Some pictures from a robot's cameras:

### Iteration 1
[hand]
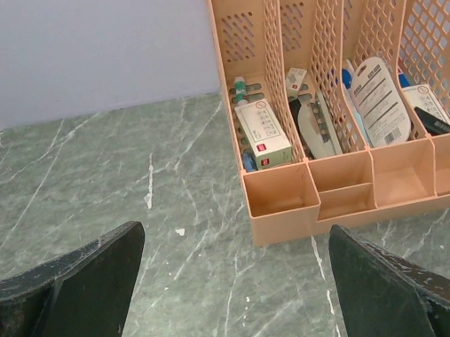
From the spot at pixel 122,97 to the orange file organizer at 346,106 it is 0.39m.
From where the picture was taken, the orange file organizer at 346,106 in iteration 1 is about 0.47m away.

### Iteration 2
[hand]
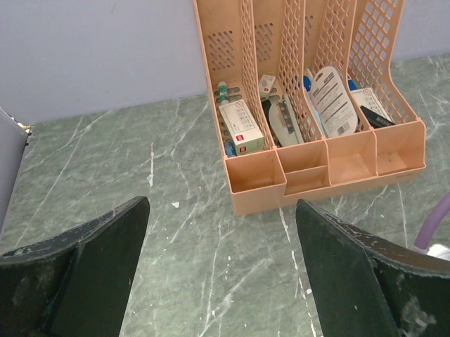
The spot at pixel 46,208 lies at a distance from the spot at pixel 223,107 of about 0.39m.
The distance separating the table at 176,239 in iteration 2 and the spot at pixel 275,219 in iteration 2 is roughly 0.17m.
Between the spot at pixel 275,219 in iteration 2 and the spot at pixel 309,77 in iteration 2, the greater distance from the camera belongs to the spot at pixel 309,77 in iteration 2.
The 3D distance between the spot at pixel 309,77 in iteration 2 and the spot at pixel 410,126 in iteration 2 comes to 0.24m.
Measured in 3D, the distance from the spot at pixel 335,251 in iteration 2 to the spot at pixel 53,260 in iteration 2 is 0.09m.
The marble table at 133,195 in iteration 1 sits 0.54m from the camera.
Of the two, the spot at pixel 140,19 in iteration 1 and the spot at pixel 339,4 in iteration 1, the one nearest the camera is the spot at pixel 339,4 in iteration 1.
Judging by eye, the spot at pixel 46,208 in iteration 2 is 0.51m from the camera.
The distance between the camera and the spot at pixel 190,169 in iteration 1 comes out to 0.56m.
